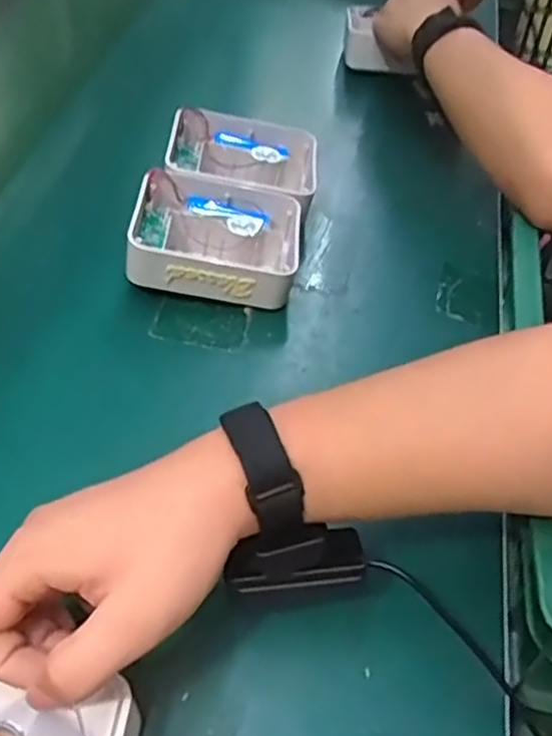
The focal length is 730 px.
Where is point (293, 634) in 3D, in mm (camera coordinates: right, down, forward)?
(9, 145, 402)

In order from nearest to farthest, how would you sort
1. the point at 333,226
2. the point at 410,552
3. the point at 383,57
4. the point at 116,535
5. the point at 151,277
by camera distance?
the point at 116,535, the point at 410,552, the point at 151,277, the point at 333,226, the point at 383,57

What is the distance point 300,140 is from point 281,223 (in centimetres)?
10.4

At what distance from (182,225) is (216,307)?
69 millimetres

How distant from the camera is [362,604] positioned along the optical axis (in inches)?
16.08

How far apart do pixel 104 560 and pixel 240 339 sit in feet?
0.83

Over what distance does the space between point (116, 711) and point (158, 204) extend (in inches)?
15.24

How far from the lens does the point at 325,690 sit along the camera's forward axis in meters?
0.39

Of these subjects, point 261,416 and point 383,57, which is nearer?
point 261,416

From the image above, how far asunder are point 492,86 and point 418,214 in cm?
14.1

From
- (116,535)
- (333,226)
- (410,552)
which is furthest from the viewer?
(333,226)

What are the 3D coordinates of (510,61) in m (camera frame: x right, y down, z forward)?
(0.181, -0.237, 0.558)

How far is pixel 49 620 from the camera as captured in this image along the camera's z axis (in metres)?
0.37

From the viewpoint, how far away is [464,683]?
0.39m

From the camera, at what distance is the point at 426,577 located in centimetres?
43.8

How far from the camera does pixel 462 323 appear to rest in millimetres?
572

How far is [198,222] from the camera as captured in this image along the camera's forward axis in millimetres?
556

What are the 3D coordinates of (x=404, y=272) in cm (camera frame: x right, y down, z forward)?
(10.7, -8.1, 60.9)

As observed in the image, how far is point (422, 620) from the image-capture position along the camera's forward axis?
1.323ft

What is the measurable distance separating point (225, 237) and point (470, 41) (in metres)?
0.25

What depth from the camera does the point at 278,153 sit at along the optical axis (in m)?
0.63

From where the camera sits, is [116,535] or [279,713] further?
[279,713]

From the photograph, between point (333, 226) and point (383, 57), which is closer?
point (333, 226)
